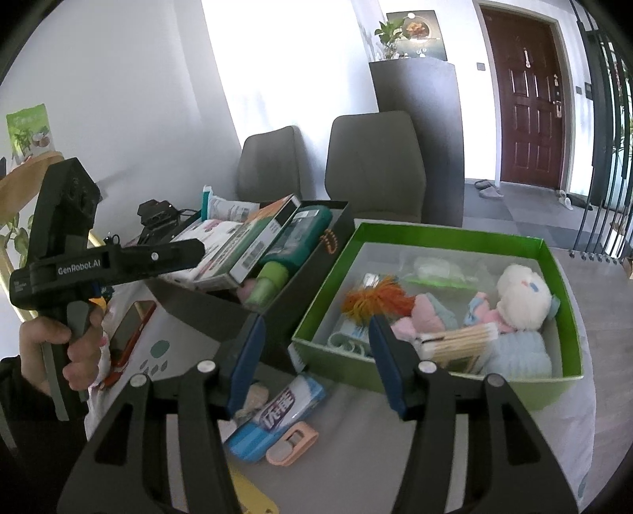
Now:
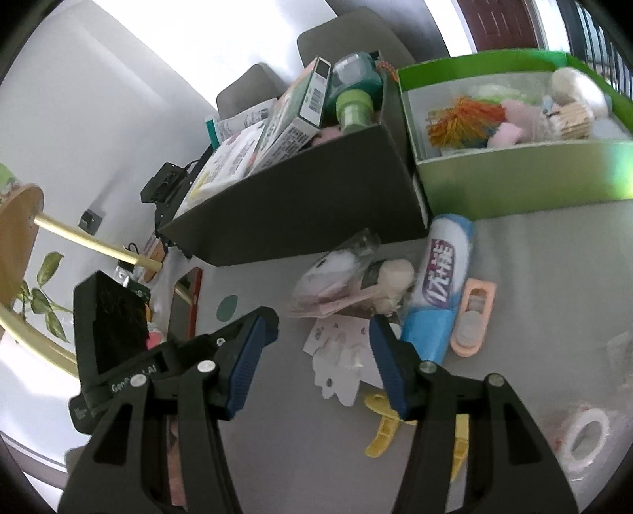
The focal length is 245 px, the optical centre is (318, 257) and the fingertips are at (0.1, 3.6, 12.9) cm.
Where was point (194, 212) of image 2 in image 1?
[157, 280]
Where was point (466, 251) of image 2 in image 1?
[305, 405]
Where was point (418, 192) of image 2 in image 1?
[293, 352]
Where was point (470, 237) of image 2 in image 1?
[316, 397]
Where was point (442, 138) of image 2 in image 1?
[349, 311]
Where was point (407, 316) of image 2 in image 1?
[246, 424]
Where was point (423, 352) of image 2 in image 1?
[244, 448]
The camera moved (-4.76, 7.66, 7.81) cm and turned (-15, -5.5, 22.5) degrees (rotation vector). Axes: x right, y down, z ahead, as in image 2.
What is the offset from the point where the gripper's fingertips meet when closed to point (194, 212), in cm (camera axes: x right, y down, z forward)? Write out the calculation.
Same point in image 1: (157, 280)
Lens distortion: too large to triangulate
Depth ≈ 22.3 cm
Right of the camera ≈ -12.6 cm
Down from the camera ≈ -4.6 cm
Offset = (right, down, depth) - fingertips = (-12.6, -4.6, 22.3) - (0.1, 3.6, 12.9) = (-12.7, -8.2, 9.4) cm
Is that point where the fingertips would close? no
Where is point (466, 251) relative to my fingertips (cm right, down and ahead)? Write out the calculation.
Same point in image 1: (305, 405)
Lens distortion: too large to triangulate
Depth ≈ 14.0 cm
Right of the camera ≈ 9.8 cm
Down from the camera ≈ -0.4 cm
Offset = (right, down, depth) - fingertips = (9.8, -0.4, 14.0) - (0.1, 3.6, 12.9) = (9.7, -4.0, 1.1) cm
Is that point where the fingertips would close? no
